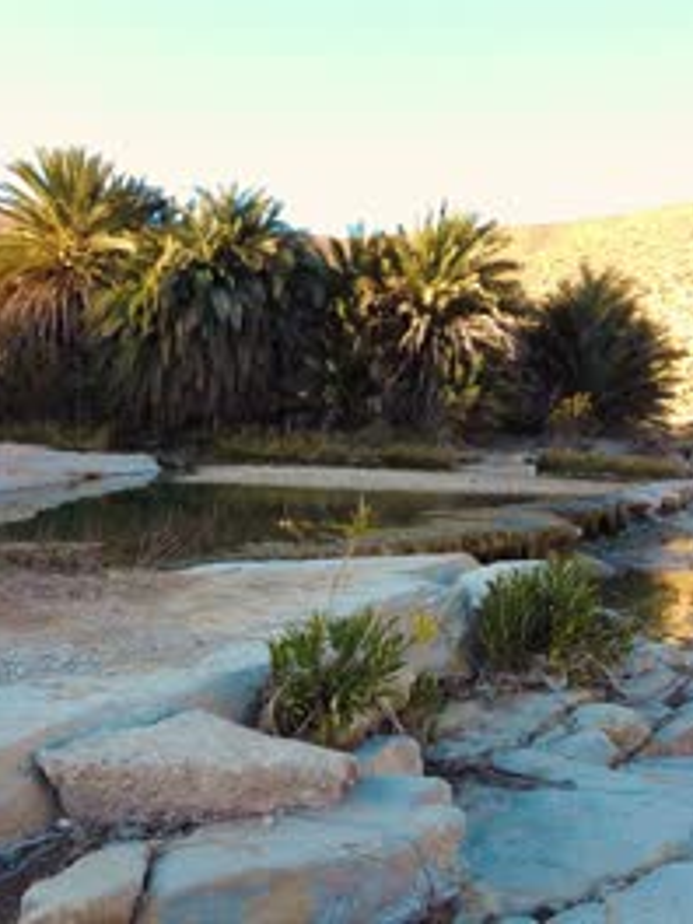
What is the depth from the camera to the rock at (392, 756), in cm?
407.2
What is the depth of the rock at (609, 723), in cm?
520.7
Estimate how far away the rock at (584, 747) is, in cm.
491.0
